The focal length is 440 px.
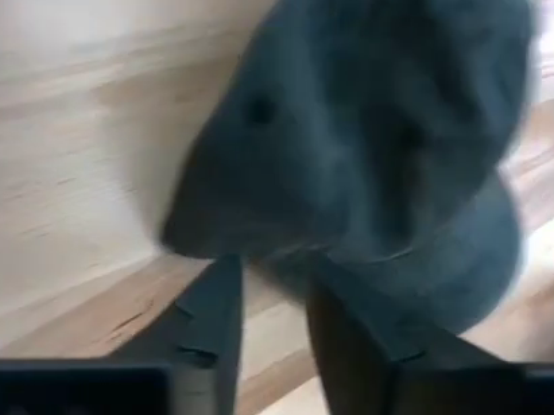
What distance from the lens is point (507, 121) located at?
0.156m

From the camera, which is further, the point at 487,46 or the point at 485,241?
the point at 485,241

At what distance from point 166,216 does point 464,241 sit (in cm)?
15.3

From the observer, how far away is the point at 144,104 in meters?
0.184

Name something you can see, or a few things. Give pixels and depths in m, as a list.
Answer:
- cap (375, 113): 0.153 m

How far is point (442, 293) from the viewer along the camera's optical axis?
23.2cm

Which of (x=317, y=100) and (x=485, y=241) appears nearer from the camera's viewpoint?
(x=317, y=100)

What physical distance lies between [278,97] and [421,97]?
51mm

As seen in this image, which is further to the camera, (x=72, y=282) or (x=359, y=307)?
(x=72, y=282)

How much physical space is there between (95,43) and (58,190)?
0.203ft

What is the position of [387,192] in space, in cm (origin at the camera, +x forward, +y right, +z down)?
(16.3, 4.0, -0.6)

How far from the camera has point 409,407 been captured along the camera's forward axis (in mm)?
54

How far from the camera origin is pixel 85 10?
0.553ft

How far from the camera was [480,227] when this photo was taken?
0.243m

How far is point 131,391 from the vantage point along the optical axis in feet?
0.111

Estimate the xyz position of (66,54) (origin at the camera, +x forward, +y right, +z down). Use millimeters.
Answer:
(164, -83, -60)

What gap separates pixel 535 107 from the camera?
0.362 metres

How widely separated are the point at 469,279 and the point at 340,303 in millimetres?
189
